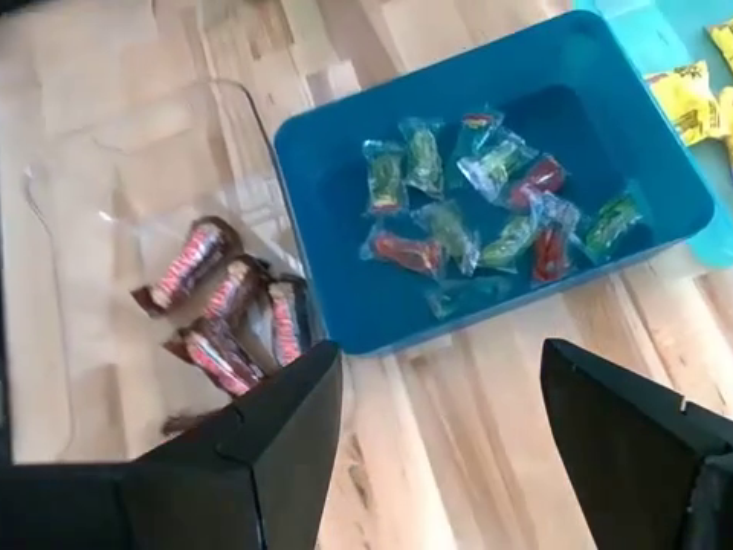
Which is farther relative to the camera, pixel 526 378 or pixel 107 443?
pixel 107 443

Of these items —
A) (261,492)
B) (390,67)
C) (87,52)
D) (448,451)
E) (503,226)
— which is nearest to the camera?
(261,492)

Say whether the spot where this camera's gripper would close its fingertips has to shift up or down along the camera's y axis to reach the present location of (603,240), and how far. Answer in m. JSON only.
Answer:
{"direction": "up", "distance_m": 0.043}

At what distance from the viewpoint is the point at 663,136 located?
31.4 centimetres

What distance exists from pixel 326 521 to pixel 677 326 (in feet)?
0.928

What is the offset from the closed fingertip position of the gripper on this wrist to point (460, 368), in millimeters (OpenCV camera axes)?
(51, 50, 250)

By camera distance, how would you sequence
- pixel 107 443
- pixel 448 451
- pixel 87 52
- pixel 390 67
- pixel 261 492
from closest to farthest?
pixel 261 492
pixel 448 451
pixel 107 443
pixel 390 67
pixel 87 52

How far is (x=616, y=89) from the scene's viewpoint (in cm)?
34.8

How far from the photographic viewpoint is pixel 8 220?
19.13 inches

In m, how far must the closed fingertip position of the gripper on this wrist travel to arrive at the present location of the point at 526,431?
0.262

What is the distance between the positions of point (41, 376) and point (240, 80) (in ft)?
1.025

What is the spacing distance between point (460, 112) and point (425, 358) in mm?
202

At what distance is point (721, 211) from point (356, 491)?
30.1 centimetres

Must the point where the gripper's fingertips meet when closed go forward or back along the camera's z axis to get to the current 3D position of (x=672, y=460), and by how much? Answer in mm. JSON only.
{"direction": "back", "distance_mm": 48}

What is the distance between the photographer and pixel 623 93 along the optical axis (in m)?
0.341

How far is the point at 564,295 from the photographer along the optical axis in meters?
0.357

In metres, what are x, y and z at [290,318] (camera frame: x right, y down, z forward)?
(-0.054, 0.032, 0.366)

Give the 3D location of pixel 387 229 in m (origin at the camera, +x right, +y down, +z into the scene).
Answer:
(0.017, -0.035, 0.392)

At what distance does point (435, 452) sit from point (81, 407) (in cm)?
28.6

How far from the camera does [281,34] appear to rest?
1.592 ft

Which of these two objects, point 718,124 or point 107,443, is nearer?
point 718,124

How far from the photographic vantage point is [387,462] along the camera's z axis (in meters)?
0.350

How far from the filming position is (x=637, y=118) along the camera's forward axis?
334 mm

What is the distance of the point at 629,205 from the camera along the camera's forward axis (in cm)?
35.1

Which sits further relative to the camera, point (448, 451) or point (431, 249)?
point (431, 249)

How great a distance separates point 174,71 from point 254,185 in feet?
0.534

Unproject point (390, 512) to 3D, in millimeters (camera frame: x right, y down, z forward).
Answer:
(17, 164, 340)
